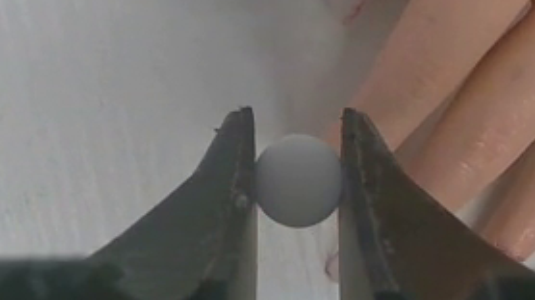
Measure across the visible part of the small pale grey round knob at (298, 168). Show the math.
Physical size ~ 1.6 cm
Edge pixels: (298, 135), (298, 227)
Size in pixels = 227 - 135 = 92 px
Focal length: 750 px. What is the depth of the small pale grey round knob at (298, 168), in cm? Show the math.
Distance = focal length * physical size / size in pixels = 750 * 1.6 / 92 = 13.0 cm
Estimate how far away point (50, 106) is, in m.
0.18
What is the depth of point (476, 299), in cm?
4.0
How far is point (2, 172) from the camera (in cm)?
18.4
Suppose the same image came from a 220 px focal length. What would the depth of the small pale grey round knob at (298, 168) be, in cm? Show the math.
Distance = focal length * physical size / size in pixels = 220 * 1.6 / 92 = 3.8 cm
